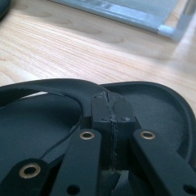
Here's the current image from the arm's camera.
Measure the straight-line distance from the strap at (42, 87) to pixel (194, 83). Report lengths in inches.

roughly 6 in

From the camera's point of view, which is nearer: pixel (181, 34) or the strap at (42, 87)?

the strap at (42, 87)

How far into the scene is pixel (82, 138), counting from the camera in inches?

roughly 3 in

